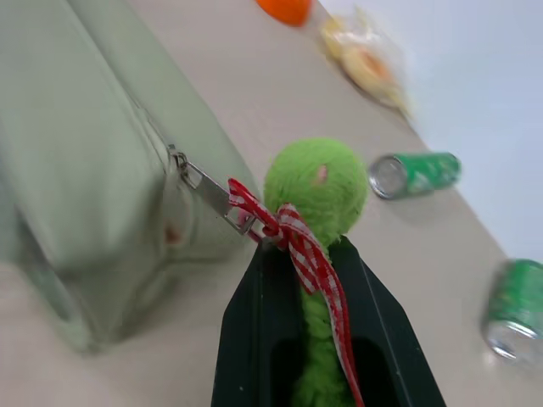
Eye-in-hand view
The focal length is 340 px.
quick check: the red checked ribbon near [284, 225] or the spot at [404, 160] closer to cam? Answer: The red checked ribbon near [284, 225].
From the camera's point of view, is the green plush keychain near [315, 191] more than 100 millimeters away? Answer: No.
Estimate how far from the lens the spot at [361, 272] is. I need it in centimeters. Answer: 7.1 centimeters.
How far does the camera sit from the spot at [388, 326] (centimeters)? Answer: 6.2 centimeters.
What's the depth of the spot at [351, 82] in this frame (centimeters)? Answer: 55.9 centimeters.
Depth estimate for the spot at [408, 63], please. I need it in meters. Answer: 0.573 meters.
